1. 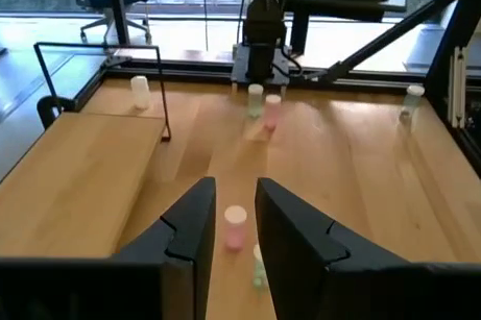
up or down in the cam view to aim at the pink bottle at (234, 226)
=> Down
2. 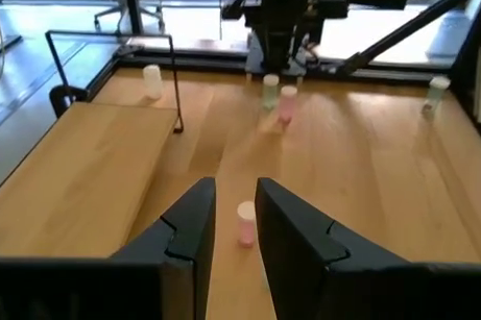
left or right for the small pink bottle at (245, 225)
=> Right
